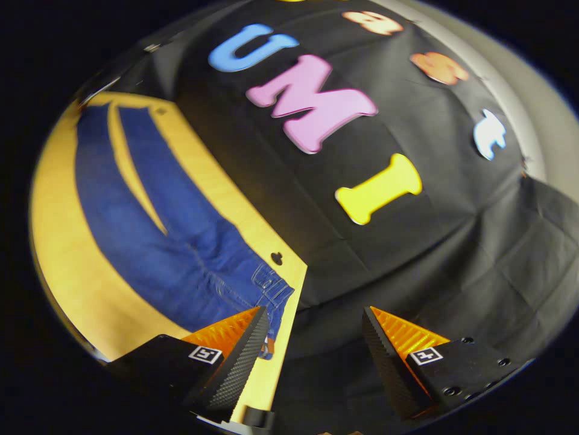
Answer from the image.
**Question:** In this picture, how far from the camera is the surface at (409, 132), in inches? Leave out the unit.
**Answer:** 23.4

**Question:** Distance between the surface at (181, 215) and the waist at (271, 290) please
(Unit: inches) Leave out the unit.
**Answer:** 13.1

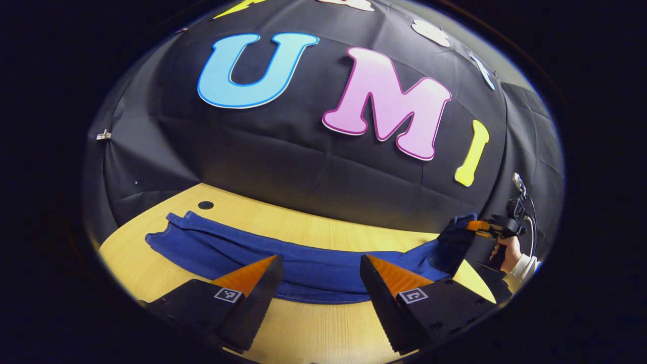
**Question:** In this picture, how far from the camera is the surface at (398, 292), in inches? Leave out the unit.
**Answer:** 2.8

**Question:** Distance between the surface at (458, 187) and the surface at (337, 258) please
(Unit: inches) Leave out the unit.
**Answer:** 21.6

